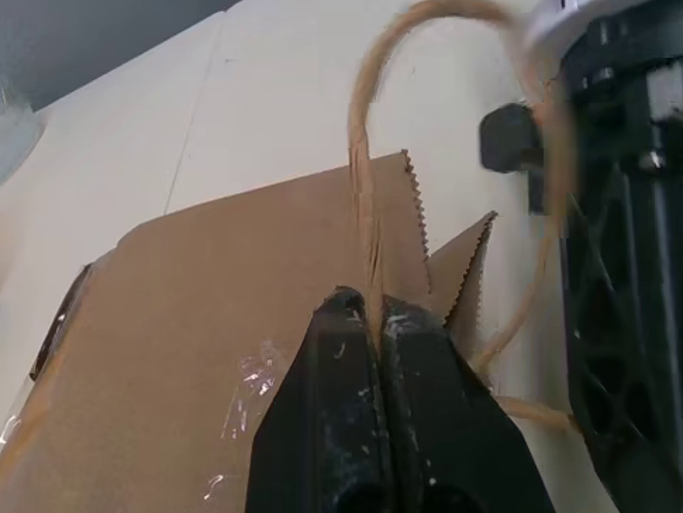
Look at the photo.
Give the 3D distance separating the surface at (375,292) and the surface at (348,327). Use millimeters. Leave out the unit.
14
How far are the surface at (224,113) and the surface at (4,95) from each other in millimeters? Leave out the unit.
319
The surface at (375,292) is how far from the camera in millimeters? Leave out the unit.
90
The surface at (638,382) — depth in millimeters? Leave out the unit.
93
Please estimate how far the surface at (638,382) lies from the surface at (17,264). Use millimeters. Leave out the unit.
465
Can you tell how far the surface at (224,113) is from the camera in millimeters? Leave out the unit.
426
